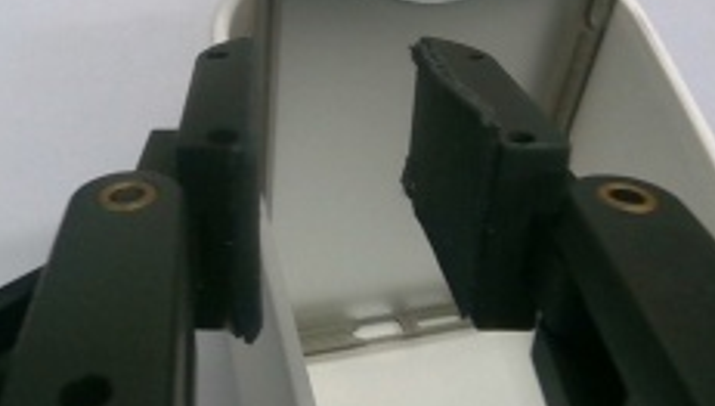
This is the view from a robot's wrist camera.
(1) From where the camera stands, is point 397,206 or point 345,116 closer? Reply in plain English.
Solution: Between point 397,206 and point 345,116, the lens is nearest to point 345,116.
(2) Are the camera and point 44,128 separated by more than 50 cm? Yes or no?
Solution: no
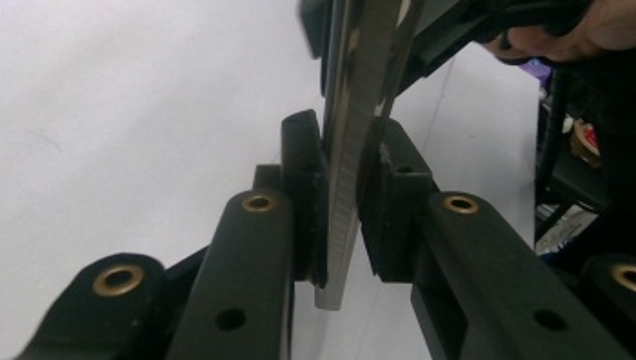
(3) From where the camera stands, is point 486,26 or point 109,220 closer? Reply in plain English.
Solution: Between point 486,26 and point 109,220, the lens is nearest to point 486,26.
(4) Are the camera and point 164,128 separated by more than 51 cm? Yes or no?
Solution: no
